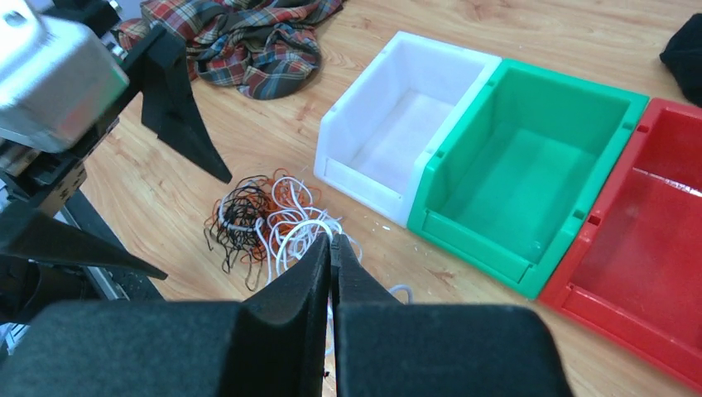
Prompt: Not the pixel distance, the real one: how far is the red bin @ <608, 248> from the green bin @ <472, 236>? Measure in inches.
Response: Around 4.8 inches

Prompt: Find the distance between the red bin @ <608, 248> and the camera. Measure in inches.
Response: Around 11.9 inches

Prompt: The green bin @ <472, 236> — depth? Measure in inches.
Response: Around 11.6 inches

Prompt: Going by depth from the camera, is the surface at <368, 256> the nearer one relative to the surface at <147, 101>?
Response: Nope

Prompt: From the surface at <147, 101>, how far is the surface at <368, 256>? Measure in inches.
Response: Around 9.2 inches

